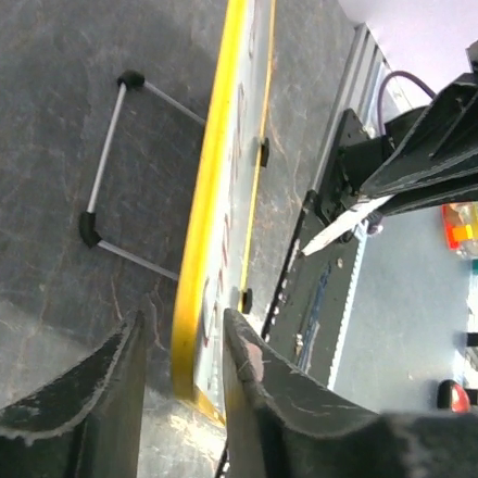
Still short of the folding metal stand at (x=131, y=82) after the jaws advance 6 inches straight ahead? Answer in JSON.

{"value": true}

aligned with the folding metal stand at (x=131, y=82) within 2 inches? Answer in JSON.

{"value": false}

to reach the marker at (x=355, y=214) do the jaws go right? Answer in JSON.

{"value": true}

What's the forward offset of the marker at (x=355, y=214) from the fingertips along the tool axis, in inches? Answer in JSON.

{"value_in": 4.8}

